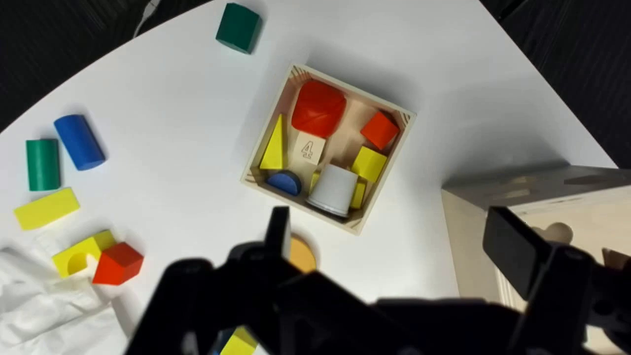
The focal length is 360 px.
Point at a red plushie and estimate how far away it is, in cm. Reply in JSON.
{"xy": [321, 102], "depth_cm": 36.6}
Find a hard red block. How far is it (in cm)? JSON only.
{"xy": [121, 259], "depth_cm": 41.5}
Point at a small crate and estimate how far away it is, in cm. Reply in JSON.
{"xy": [345, 143], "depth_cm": 40.9}
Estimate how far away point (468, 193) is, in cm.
34.9
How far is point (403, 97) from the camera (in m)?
0.40
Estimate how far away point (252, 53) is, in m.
0.41
